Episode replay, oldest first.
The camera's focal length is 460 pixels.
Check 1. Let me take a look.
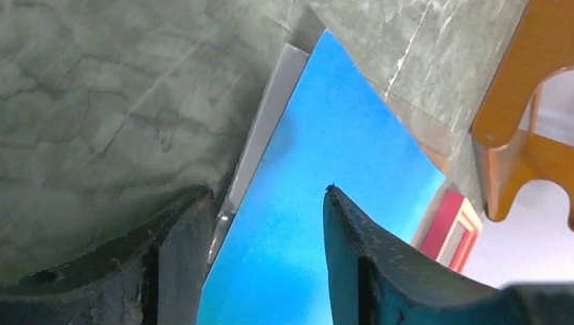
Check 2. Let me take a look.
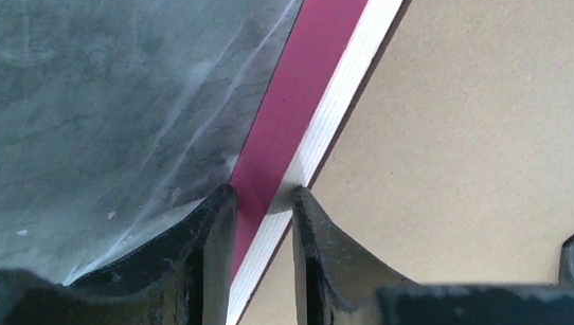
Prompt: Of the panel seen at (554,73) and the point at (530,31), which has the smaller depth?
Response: point at (530,31)

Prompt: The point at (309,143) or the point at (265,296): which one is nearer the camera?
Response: point at (309,143)

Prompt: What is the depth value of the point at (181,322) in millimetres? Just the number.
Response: 74

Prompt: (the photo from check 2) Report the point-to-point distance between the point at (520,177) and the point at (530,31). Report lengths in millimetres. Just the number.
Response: 95

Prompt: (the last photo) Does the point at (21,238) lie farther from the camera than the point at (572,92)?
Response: No.

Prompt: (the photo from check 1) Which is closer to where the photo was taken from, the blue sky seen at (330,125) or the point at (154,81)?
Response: point at (154,81)

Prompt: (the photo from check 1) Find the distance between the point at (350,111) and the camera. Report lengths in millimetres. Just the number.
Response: 214

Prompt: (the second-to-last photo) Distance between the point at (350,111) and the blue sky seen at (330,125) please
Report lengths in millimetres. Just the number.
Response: 16

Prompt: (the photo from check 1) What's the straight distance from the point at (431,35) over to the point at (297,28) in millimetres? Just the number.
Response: 146

